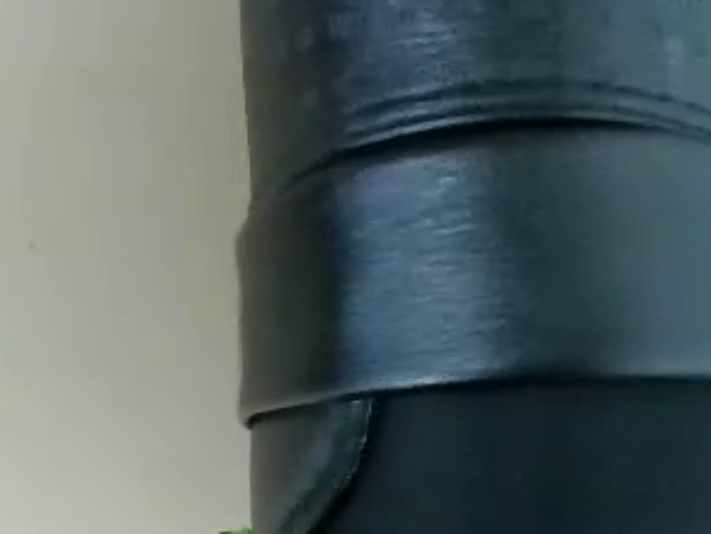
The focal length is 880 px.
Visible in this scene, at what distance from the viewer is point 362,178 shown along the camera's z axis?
0.285 ft

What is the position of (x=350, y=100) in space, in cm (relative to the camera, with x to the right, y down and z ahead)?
(0.0, -1.7, 8.9)

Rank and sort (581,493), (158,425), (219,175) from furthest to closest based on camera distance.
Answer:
(158,425) > (219,175) > (581,493)

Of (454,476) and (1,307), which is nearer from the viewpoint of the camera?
(454,476)

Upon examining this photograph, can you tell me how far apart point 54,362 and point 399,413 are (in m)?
0.107

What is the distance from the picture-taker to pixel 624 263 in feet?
0.269

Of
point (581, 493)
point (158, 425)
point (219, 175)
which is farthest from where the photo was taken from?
point (158, 425)

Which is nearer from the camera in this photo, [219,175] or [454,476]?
[454,476]

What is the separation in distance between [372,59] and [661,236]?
0.033m

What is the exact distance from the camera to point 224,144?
6.08 inches

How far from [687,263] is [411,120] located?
3.1 centimetres

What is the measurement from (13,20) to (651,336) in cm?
11.2

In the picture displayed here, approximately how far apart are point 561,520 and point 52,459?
13.3 cm

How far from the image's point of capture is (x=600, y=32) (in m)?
0.085

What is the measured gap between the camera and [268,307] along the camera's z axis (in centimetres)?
9.4

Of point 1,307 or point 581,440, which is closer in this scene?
point 581,440

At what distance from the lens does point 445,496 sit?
0.083m

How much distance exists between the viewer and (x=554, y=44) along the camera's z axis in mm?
84

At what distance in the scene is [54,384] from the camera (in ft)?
0.564

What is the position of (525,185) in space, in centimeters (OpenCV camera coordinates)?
(1.6, -0.8, 8.3)

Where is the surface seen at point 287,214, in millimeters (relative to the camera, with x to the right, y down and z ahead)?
(-7, -6, 93)

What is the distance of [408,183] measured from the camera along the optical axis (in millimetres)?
85
